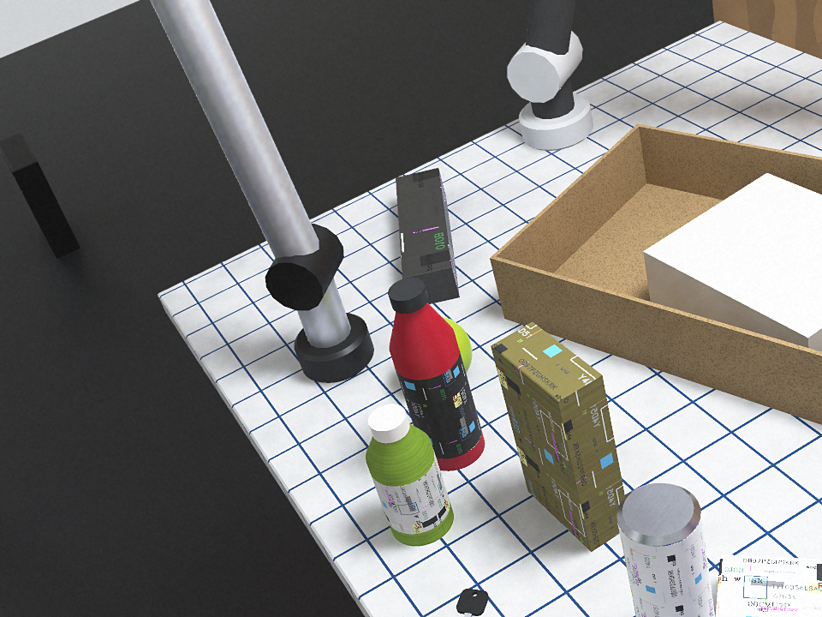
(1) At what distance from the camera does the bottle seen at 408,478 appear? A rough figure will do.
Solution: 90 centimeters
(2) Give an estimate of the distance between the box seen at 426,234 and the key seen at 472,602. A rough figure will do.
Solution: 47 centimeters
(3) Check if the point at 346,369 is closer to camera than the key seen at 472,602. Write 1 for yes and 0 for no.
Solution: 0
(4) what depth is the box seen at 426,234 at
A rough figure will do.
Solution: 124 centimeters
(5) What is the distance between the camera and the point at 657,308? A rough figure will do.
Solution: 99 centimeters
